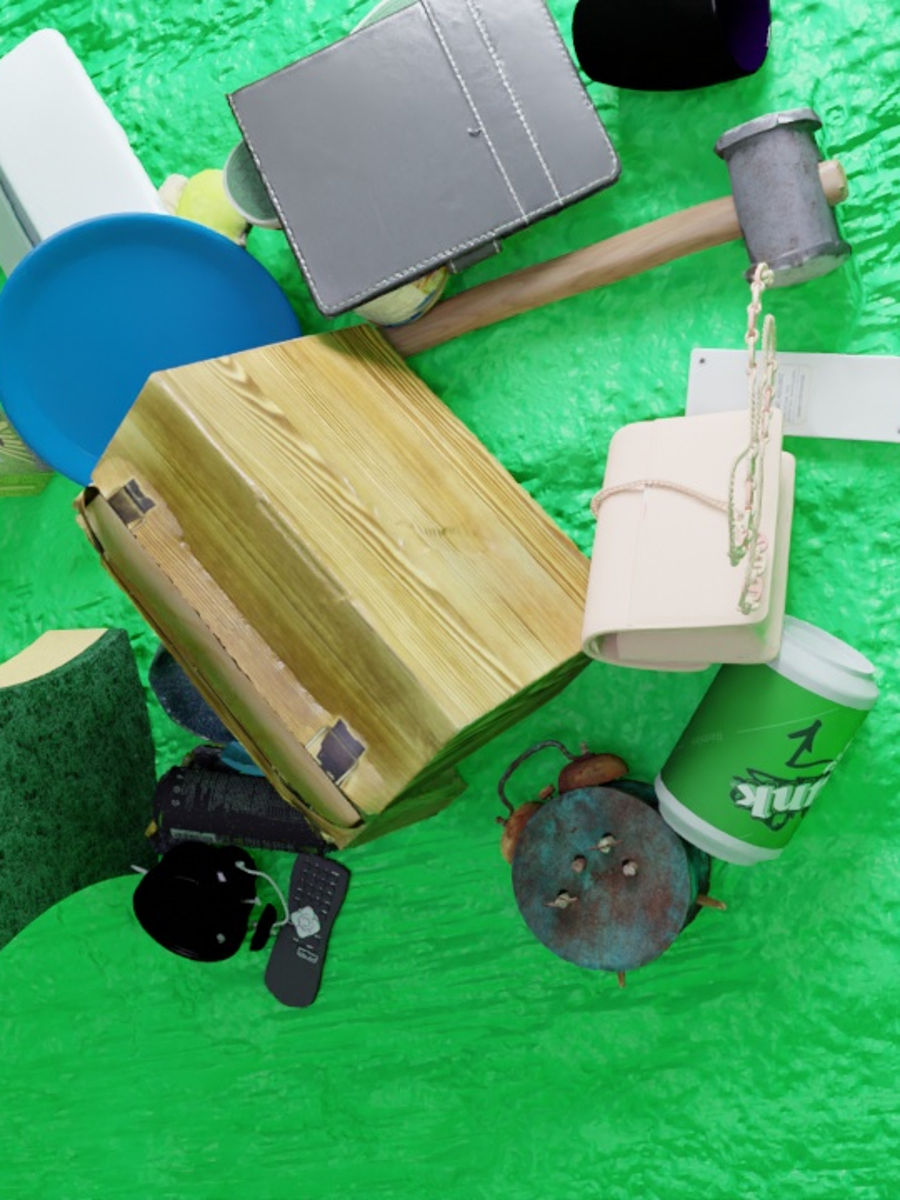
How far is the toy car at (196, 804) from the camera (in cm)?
116.3
